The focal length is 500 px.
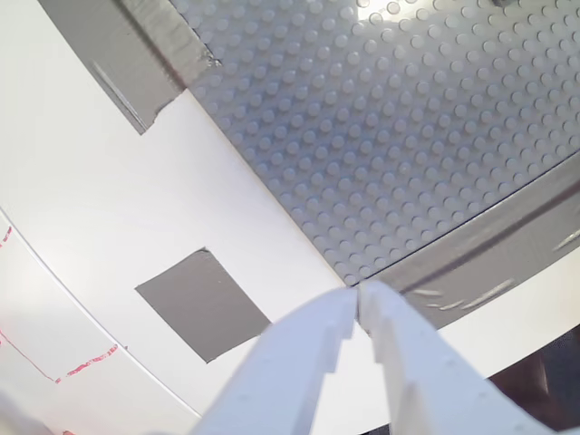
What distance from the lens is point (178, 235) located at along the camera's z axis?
0.222 meters

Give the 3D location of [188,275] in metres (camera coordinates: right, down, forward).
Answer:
(-0.062, 0.037, 0.231)

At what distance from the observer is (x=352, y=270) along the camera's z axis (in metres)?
0.224

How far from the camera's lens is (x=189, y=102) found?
0.194 metres

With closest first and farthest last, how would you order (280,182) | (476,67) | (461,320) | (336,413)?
(476,67)
(280,182)
(461,320)
(336,413)

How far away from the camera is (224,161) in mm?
205

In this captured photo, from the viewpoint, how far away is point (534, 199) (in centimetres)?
20.2

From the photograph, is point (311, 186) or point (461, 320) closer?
point (311, 186)

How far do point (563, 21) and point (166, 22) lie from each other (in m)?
0.161

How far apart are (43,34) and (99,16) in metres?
0.033

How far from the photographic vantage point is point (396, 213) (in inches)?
8.24

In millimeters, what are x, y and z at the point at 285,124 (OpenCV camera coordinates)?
(-13, -29, 195)

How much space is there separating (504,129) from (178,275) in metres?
0.165

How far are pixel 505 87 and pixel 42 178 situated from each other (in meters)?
0.218

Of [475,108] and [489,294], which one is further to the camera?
[489,294]

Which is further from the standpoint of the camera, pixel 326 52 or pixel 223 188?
pixel 223 188

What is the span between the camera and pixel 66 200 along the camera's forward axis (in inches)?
8.50

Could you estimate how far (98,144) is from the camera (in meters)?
0.202

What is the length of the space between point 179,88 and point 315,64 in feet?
0.184

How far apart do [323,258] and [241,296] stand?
46 millimetres

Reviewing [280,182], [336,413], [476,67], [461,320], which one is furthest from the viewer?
[336,413]

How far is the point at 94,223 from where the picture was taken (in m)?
0.221

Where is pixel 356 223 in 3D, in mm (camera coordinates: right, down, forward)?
(17, 10, 213)
